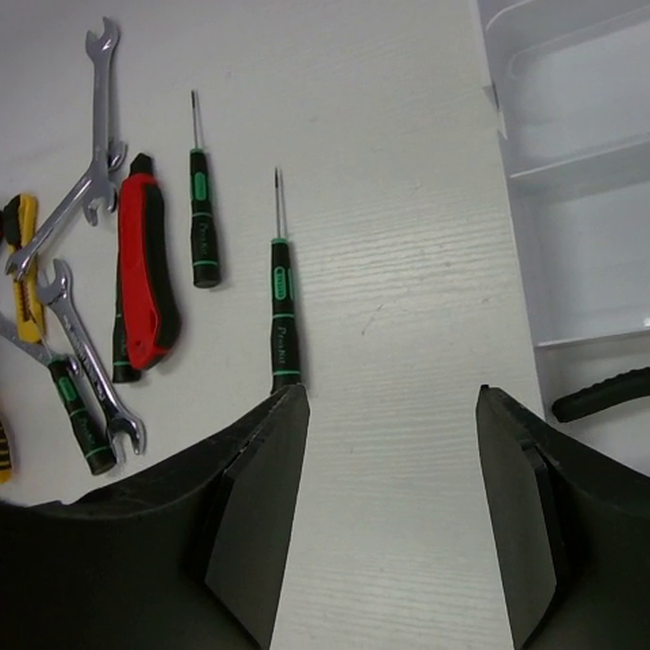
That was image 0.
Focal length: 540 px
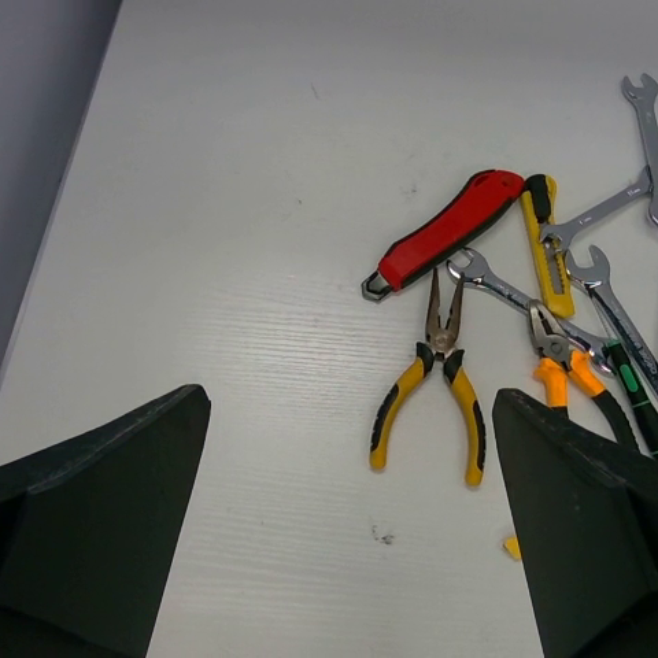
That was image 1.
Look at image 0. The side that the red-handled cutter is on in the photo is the left.
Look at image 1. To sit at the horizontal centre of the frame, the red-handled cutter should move left.
